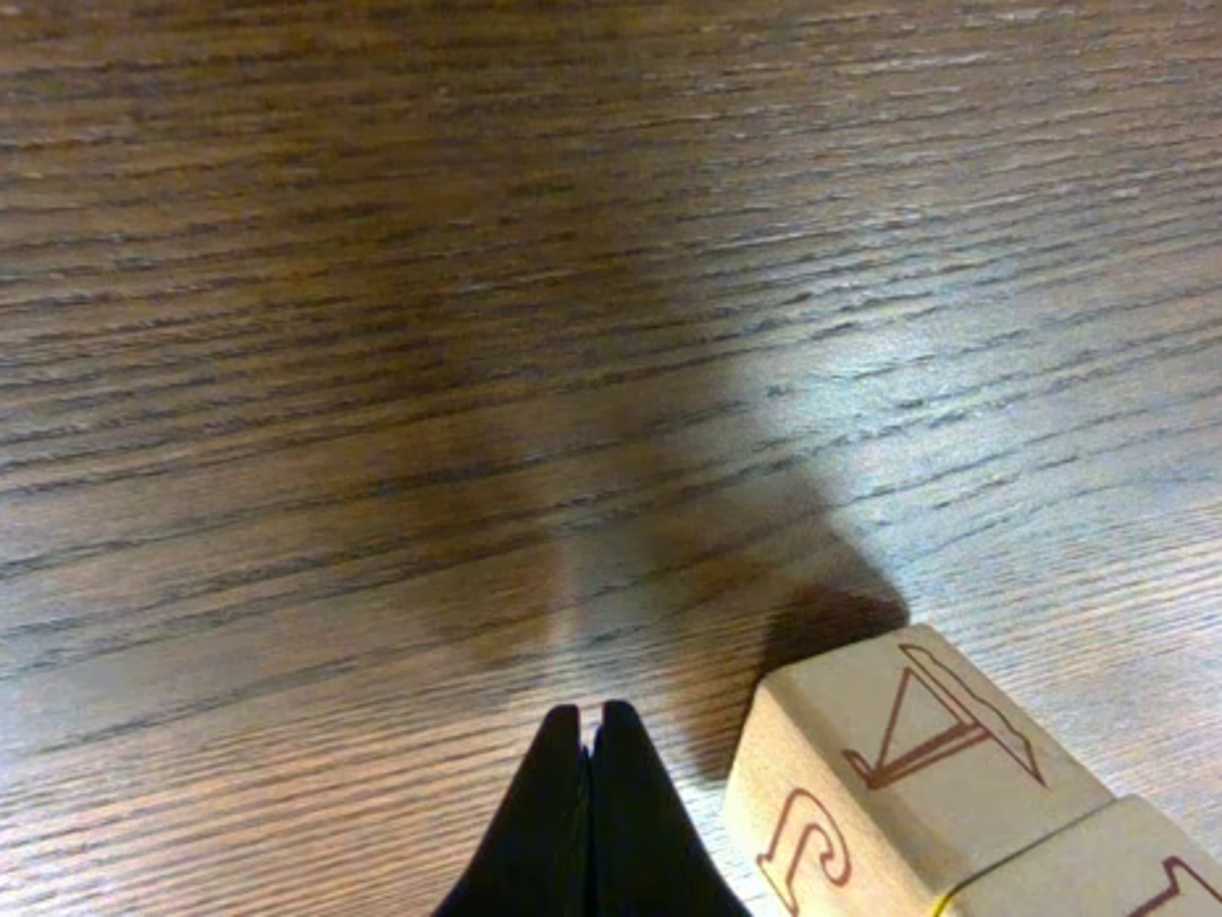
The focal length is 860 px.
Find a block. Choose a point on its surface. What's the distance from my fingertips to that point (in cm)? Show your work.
Where the fingertips would meet: pixel (592, 748), depth ≈ 9.5 cm
Block: pixel (902, 781), depth ≈ 9.6 cm
Ahead = object depth - fingertip depth = 9.6 - 9.5 = 0.1 cm
Right of the fingertips ≈ 3.5 cm
Down from the fingertips ≈ 0.4 cm
Straight-line distance = √(ahead² + right² + down²) = √(0.1² + 3.5² + 0.4²) = 3.5 cm
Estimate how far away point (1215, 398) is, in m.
0.122
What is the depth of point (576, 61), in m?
0.073
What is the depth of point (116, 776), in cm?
8.8
